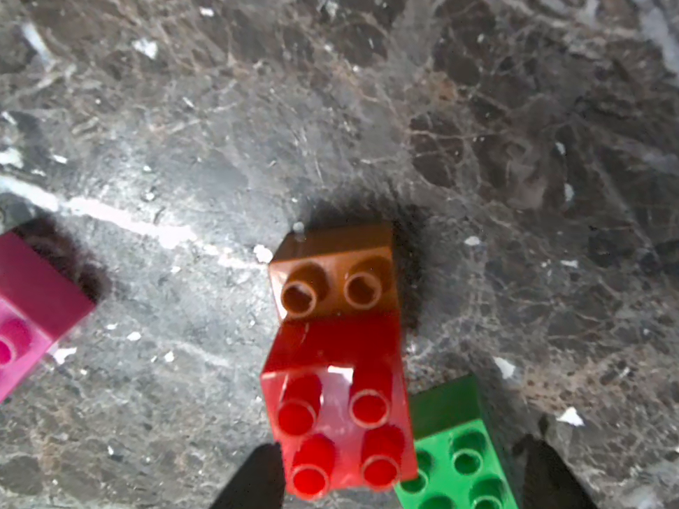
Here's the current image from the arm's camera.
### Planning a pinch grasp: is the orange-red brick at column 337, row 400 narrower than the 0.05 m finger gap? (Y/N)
Y

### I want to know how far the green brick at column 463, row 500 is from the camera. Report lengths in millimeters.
around 137 mm

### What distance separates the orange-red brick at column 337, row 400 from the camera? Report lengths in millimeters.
around 106 mm

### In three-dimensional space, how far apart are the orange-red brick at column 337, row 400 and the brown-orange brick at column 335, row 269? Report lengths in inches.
around 1.1 in

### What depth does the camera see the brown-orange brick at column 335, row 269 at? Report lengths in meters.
around 0.118 m

